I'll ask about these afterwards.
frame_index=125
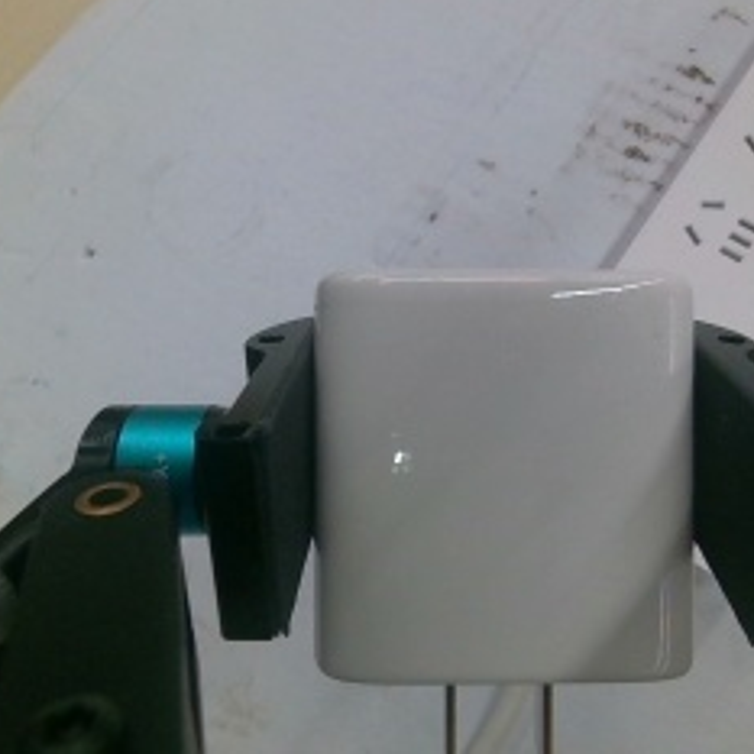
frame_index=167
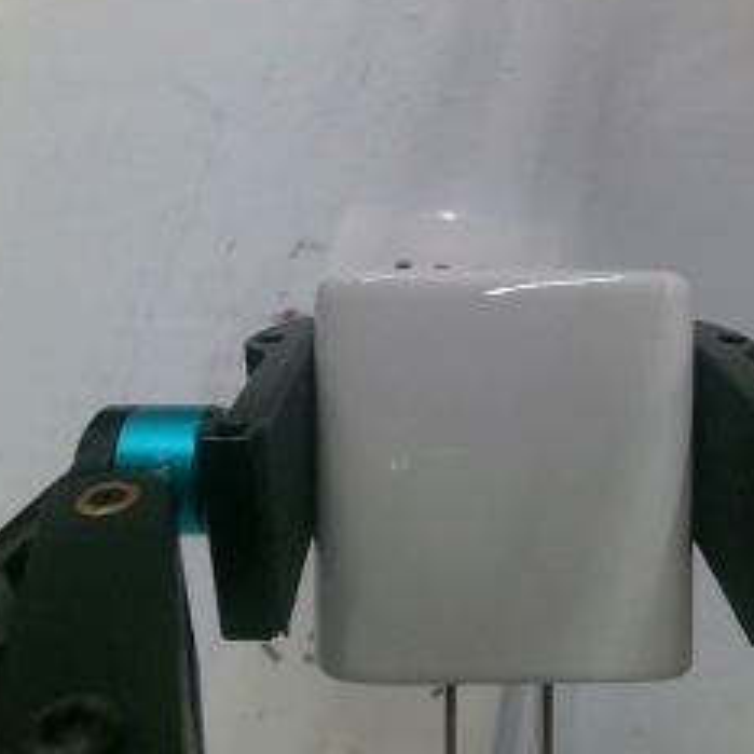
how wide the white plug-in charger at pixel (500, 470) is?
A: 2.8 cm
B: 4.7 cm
B
